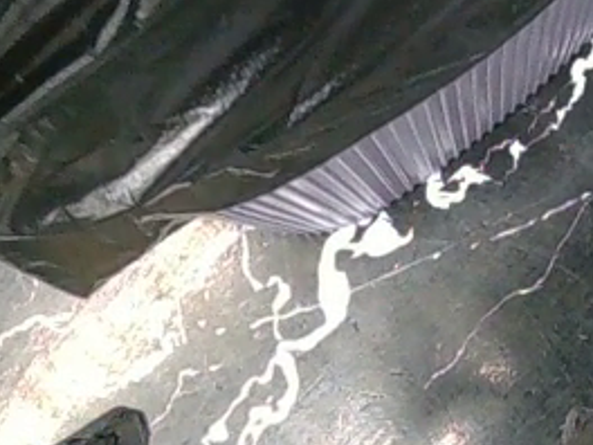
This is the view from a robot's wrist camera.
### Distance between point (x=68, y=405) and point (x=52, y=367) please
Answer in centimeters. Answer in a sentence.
The distance separating point (x=68, y=405) and point (x=52, y=367) is roughly 1.7 centimeters.

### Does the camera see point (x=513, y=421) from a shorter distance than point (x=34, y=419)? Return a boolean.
true

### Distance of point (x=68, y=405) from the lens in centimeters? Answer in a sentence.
Point (x=68, y=405) sits 35.7 centimeters from the camera.

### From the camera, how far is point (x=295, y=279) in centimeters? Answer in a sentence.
The scene depth at point (x=295, y=279) is 34.1 centimeters.

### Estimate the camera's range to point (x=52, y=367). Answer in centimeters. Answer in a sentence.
The image puts point (x=52, y=367) at a depth of 36.2 centimeters.

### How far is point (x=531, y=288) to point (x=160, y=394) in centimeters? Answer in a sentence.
The actual distance between point (x=531, y=288) and point (x=160, y=394) is close to 15.0 centimeters.

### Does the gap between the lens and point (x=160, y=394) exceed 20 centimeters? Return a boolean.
true

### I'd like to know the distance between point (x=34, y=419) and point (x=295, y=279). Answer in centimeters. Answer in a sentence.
Going straight from point (x=34, y=419) to point (x=295, y=279) covers 12.2 centimeters.

